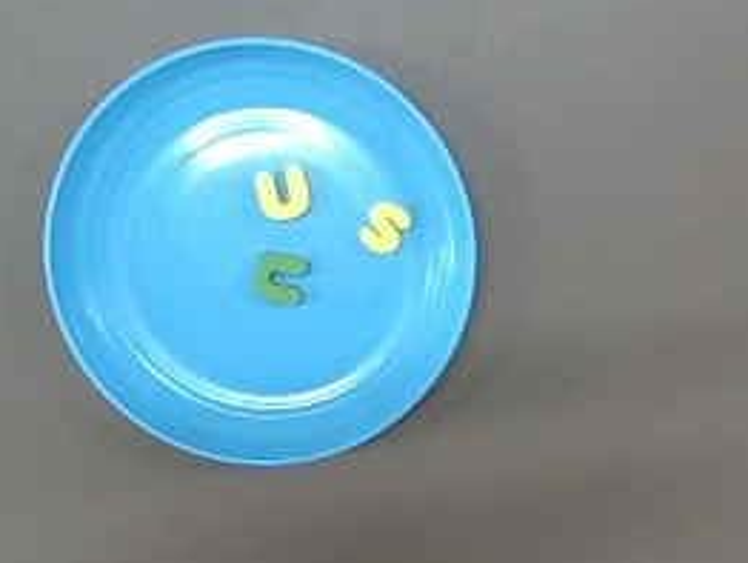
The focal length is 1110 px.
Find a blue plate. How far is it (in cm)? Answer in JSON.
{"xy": [261, 215], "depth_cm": 52.3}
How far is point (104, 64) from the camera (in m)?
0.515
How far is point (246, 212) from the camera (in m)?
0.522
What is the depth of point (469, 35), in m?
0.521
